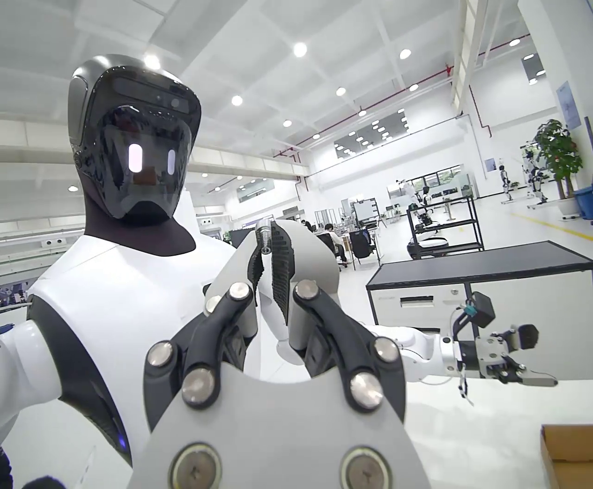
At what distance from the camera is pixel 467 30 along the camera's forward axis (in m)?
3.018

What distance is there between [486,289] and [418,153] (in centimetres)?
525.1

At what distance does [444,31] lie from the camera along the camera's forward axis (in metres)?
3.344

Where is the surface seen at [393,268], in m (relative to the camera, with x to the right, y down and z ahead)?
(0.502, 0.140, 1.018)

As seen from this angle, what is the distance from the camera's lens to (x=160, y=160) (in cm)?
31.6

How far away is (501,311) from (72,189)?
622.4 centimetres

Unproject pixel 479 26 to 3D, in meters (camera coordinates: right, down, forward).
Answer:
(2.818, -3.050, 2.723)

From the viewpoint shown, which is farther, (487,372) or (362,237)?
(362,237)

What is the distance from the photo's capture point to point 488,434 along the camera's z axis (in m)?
0.421

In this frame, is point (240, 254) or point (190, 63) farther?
point (190, 63)

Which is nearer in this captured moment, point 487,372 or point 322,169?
point 487,372

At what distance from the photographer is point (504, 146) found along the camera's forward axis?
3.755 meters

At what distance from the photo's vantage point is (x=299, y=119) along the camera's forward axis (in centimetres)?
531.3

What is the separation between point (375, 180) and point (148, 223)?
19.621 ft

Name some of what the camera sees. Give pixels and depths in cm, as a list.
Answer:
- screw (263,235): 12.4 cm

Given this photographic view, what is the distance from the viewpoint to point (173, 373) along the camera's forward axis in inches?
2.55

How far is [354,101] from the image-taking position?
5043 mm

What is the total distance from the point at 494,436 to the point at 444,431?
10.2cm
